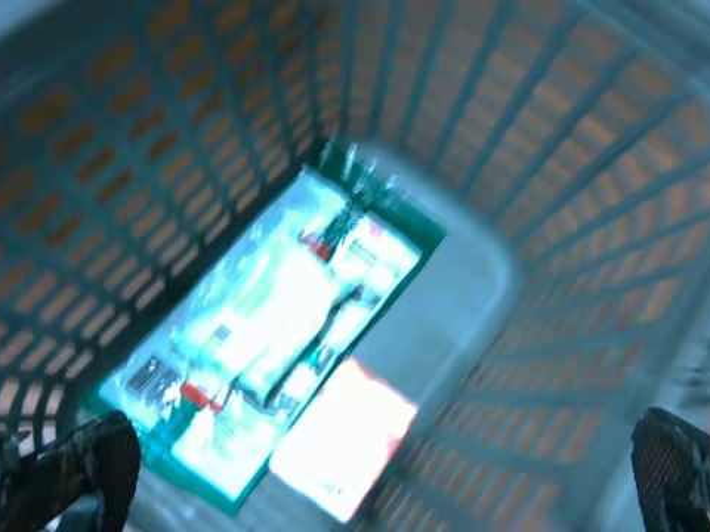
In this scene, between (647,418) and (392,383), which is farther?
(392,383)

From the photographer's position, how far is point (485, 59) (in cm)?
29.7

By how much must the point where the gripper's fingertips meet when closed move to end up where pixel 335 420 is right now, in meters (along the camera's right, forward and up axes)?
(-0.017, 0.177, -0.053)

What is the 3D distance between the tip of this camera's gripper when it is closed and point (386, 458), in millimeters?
187

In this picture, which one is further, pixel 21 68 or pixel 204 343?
pixel 204 343

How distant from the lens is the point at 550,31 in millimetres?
252

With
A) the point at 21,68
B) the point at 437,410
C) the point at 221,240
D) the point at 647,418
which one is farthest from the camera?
the point at 221,240

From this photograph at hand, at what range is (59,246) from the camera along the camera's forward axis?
0.275m

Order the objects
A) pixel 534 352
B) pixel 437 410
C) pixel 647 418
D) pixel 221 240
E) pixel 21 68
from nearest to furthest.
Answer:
pixel 647 418 → pixel 21 68 → pixel 534 352 → pixel 437 410 → pixel 221 240

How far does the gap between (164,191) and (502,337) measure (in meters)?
0.264

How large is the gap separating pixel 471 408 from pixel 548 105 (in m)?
0.204

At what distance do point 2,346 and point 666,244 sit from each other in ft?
1.195

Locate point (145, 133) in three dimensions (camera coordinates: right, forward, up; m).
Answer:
(-0.115, 0.273, 0.073)

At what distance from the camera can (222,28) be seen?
0.869 ft

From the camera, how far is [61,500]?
0.244 feet

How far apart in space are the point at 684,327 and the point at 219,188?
1.008 feet

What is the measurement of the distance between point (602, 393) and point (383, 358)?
21.8cm

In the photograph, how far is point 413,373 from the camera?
15.24 inches

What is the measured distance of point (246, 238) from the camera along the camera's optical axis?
40.9 cm

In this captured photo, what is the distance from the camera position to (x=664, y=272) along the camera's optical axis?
210 millimetres

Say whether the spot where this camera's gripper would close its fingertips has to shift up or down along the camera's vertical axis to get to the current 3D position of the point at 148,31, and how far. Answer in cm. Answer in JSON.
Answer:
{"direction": "up", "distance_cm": 14.4}

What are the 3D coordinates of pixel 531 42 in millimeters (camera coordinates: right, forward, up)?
(101, 265, 127)

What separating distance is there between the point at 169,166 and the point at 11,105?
0.344 feet

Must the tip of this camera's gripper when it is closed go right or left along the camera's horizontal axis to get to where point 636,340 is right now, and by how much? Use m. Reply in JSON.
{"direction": "right", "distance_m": 0.111}

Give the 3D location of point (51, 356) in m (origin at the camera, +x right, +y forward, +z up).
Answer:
(-0.197, 0.324, -0.059)

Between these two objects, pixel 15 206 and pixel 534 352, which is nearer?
pixel 15 206

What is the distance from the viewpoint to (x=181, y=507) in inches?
13.73
